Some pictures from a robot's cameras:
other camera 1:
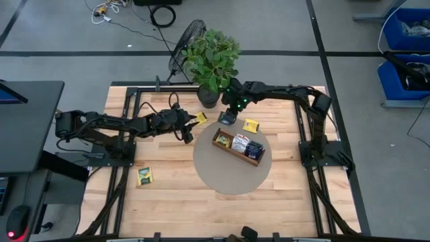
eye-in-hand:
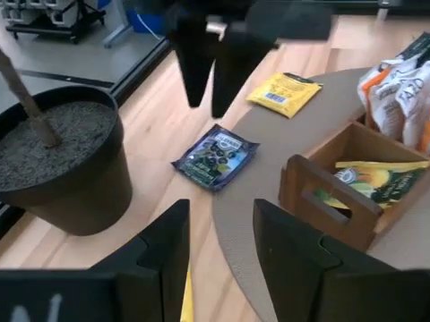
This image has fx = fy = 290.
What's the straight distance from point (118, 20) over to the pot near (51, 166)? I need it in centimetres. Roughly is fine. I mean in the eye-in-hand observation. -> 308 cm.
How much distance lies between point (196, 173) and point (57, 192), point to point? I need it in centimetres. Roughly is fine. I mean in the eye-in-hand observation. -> 14 cm.
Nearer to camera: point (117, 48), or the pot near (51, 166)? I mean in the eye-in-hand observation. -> The pot near (51, 166).
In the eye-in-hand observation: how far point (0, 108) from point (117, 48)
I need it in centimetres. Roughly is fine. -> 103 cm.
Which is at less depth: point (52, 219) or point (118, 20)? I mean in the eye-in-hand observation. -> Point (52, 219).
